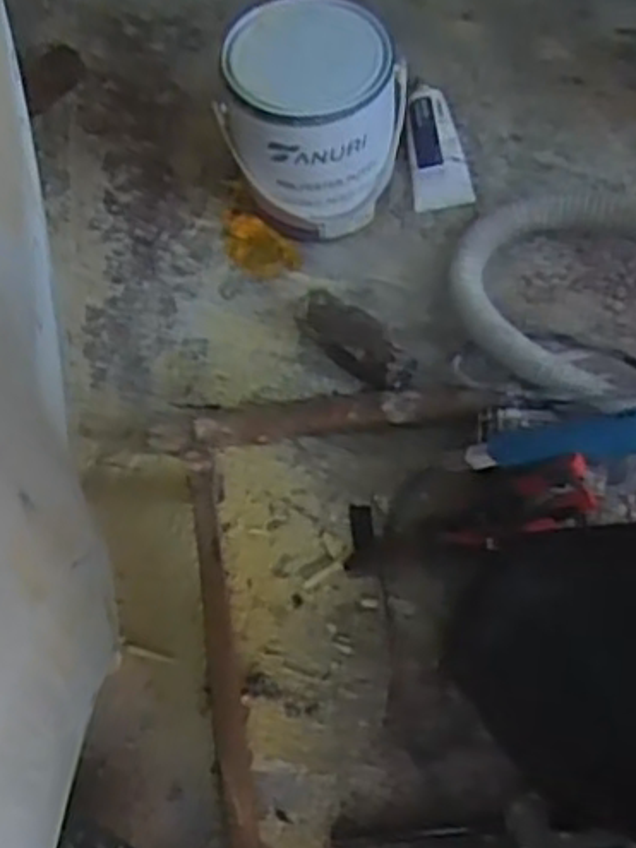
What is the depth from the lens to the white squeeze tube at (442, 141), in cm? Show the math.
Opposite edges: (424, 83), (443, 211)
Physical span parallel to the image plane ≈ 12.7 cm
Apparent span = √((443 - 424)² + (211 - 83)²) = 129 px
Focal length ≈ 1020 px
Distance = focal length · physical span / apparent span = 1020 · 12.7 / 129 = 100.4 cm
